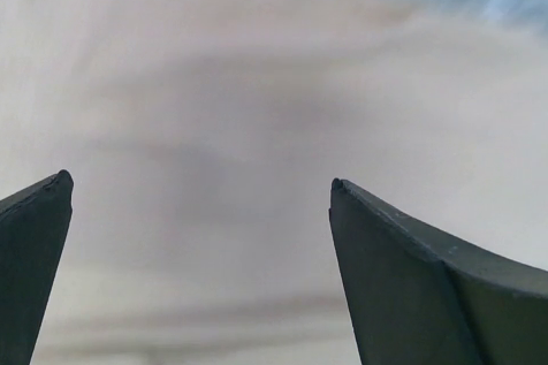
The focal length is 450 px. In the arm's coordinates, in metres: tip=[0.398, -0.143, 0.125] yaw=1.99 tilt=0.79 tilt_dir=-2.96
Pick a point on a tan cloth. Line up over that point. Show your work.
Tan cloth: pixel (43, 29)
Spot straight below the gripper: (163, 140)
Error right in the picture ≈ -0.064 m
Error up in the picture ≈ 0.061 m
Picture right, in the arm's axes = (cos(yaw), sin(yaw)) = (cos(1.99), sin(1.99)) = (-0.407, 0.913)
Picture up, in the arm's axes = (-sin(yaw), cos(yaw)) = (-0.913, -0.407)
Move = error right * picture right + error up * picture up = -0.064 * (-0.407, 0.913) + 0.061 * (-0.913, -0.407) = (-0.030, -0.083) m
Goal = tip + move = (0.398, -0.143) + (-0.030, -0.083) = (0.368, -0.226) m
Length of the move = sqrt((-0.030)^2 + (-0.083)^2) = 0.088 m
Lined up before the move (within 0.02 m)? 0.088 >= 0.02, so no
